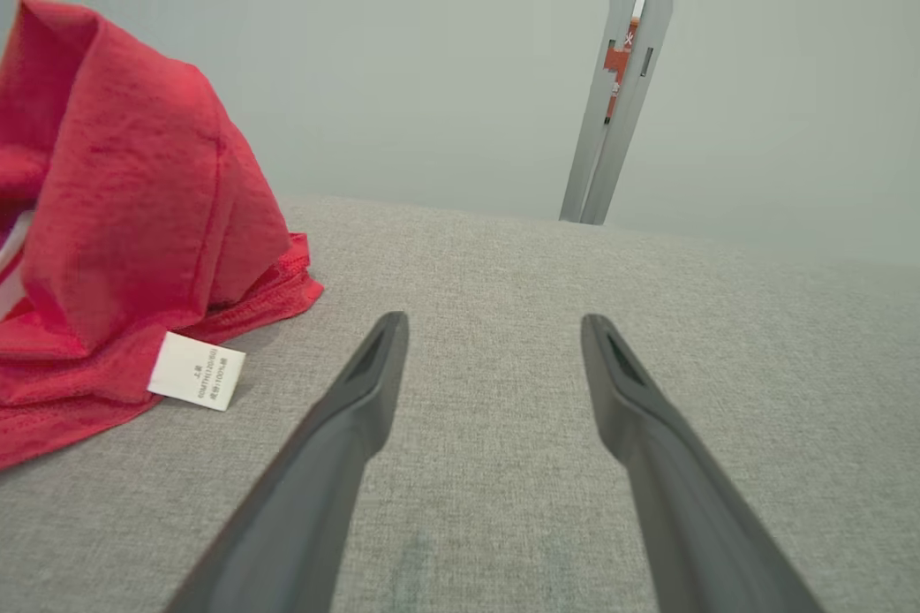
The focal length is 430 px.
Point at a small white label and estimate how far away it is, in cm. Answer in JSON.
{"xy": [196, 372], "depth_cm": 17.7}
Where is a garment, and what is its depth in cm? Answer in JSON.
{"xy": [101, 239], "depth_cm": 14.5}
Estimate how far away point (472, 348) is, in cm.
22.7
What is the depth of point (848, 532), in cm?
16.8
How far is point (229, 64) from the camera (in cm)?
57.2
